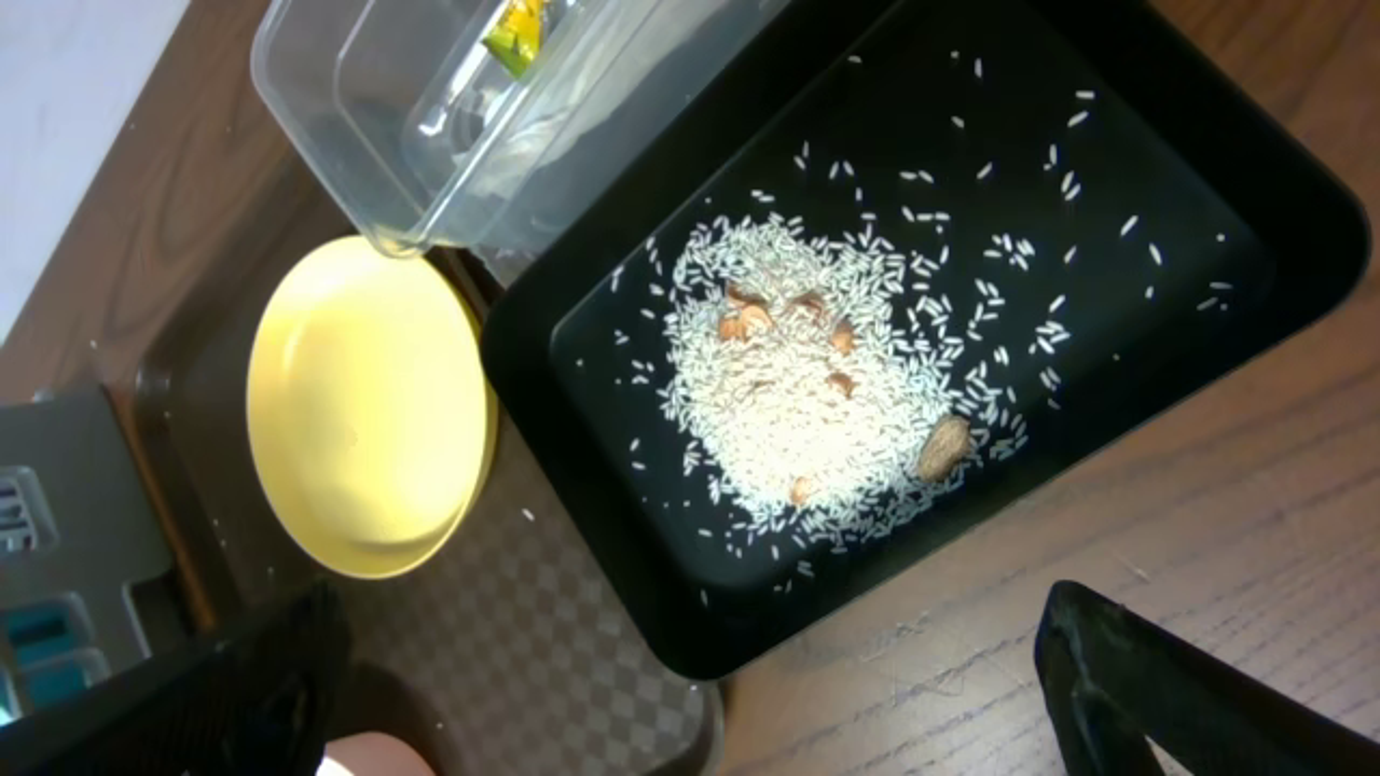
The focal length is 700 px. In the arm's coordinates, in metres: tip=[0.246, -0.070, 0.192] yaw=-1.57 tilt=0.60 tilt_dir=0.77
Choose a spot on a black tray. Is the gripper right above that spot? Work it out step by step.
Black tray: at (850, 82)
Spot straight below the gripper: (904, 468)
Offset right in the picture: about -0.021 m
Offset up in the picture: about 0.156 m
Picture right, in the arm's axes = (cos(yaw), sin(yaw)) = (cos(-1.57), sin(-1.57)) = (0.001, -1.000)
Picture up, in the arm's axes = (-sin(yaw), cos(yaw)) = (1.000, 0.001)
Move = offset right * picture right + offset up * picture up = -0.021 * (0.001, -1.000) + 0.156 * (1.000, 0.001) = (0.156, 0.021) m
Target = tip + move = (0.246, -0.070) + (0.156, 0.021) = (0.402, -0.049) m
Length of the move = sqrt(0.156^2 + 0.021^2) = 0.157 m
Lined up (within 0.02 m)? 0.157 >= 0.02, so no
